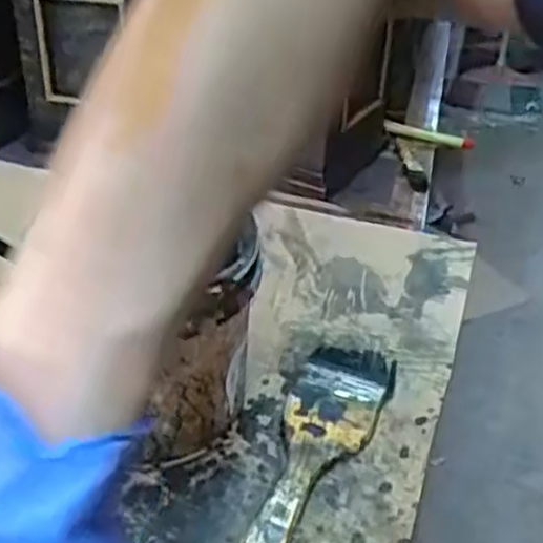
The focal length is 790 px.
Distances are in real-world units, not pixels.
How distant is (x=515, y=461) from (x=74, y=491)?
1526mm

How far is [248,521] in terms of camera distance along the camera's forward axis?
0.570 metres

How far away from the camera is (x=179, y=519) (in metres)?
0.575

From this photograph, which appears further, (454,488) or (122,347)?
(454,488)

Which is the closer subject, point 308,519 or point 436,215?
point 308,519

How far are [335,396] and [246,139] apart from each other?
500 millimetres

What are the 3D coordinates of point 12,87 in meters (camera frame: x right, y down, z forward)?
(-0.338, -0.240, 1.031)

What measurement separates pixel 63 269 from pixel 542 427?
1576 mm

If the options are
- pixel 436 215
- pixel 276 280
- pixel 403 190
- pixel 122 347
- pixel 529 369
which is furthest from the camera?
pixel 436 215

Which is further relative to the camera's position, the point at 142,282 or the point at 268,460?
the point at 268,460

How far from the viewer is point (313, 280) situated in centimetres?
78.0

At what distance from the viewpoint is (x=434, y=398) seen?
671mm

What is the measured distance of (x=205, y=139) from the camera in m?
0.185

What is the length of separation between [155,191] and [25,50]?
2.979 ft

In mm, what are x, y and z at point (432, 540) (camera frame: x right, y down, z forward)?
(292, 489, 1439)

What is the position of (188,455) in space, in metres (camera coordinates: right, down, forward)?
(-0.066, 0.145, 0.623)

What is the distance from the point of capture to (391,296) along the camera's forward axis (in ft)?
2.481

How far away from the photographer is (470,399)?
166.5 cm

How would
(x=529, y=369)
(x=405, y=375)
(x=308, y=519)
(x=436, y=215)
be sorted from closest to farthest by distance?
(x=308, y=519) < (x=405, y=375) < (x=529, y=369) < (x=436, y=215)

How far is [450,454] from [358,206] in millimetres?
792

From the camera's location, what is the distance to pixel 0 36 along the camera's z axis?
1.000 metres

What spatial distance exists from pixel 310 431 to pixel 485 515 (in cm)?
98.5

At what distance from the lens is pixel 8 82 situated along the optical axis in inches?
40.42
